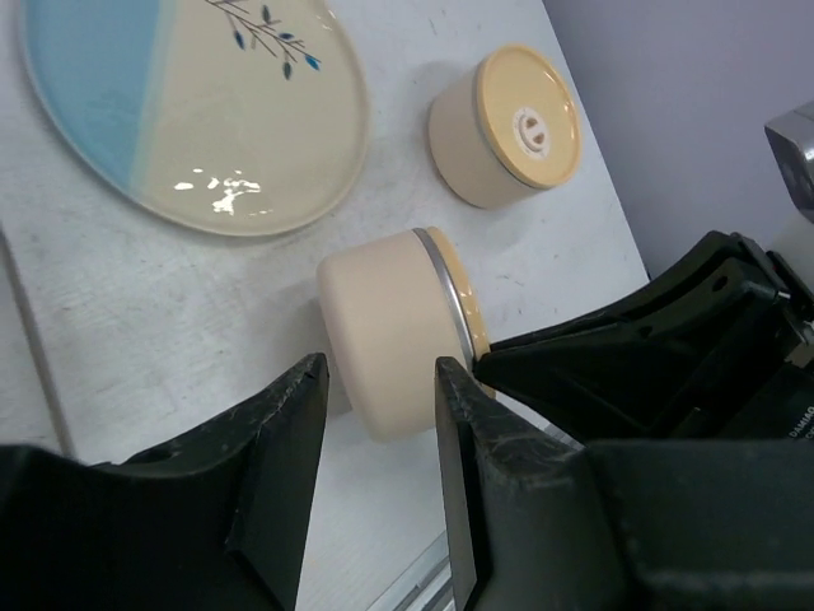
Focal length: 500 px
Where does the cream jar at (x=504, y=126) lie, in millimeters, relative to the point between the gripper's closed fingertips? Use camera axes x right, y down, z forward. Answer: (85, -153, 220)
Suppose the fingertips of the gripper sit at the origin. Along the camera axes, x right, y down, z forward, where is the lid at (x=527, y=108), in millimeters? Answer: (107, -175, 240)
